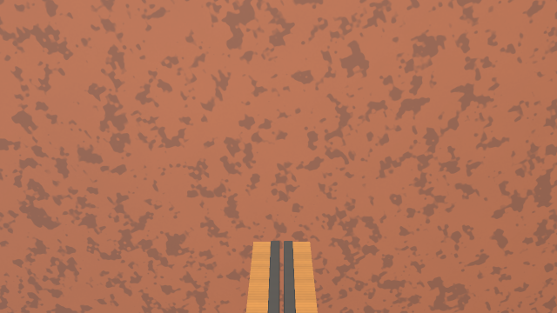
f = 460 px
Relative to the camera, pixel x=439, y=223 sits at a depth of 18.0 cm.
Going straight from pixel x=51, y=14 to pixel x=178, y=269 covers 10.7 cm.
From the look of it, pixel x=267, y=96 is 16.3 cm from the camera.
The depth of pixel x=51, y=14 is 15.4 cm.
